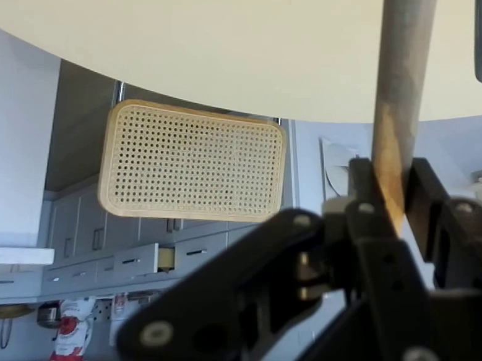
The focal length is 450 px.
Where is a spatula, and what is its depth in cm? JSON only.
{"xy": [408, 27], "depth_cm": 13.2}
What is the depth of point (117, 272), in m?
2.79
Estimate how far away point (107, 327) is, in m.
3.46
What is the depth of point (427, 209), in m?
0.14
